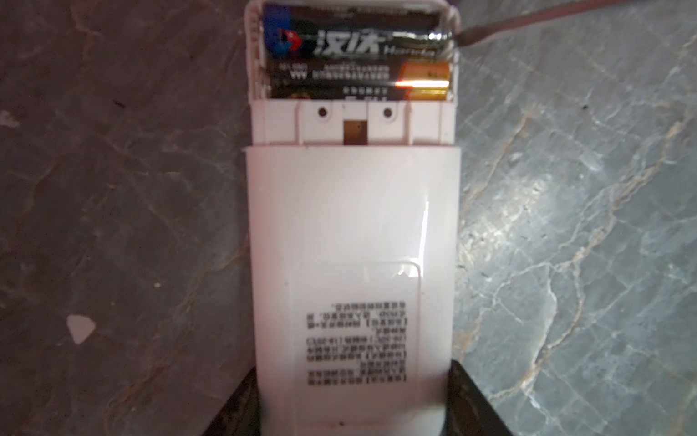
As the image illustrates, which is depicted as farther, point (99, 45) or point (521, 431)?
point (521, 431)

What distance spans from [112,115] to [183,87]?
0.86 inches

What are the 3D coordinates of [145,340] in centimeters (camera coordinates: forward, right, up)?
(9.8, -6.3, -3.6)

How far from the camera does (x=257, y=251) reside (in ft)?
0.254

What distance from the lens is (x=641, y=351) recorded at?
3.93 inches

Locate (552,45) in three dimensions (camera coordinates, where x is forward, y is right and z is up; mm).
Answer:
(85, 58, 46)

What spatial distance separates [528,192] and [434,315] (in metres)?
0.045

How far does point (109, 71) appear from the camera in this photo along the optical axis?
0.280 ft

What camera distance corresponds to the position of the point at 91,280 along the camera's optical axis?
9.5 cm

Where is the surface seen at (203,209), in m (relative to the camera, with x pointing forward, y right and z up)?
(0.092, -0.043, 0.002)

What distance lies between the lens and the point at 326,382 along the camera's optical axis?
81 millimetres

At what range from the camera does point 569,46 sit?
0.277 ft

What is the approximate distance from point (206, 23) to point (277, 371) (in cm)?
8.9

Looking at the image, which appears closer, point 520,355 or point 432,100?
point 432,100

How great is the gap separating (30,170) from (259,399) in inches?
3.54

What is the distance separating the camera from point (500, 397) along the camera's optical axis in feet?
0.336

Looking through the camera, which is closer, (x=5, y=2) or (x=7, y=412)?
(x=5, y=2)

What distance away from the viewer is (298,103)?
0.237ft

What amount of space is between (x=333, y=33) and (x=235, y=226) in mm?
57

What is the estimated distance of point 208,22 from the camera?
83 millimetres

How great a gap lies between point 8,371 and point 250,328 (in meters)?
0.077
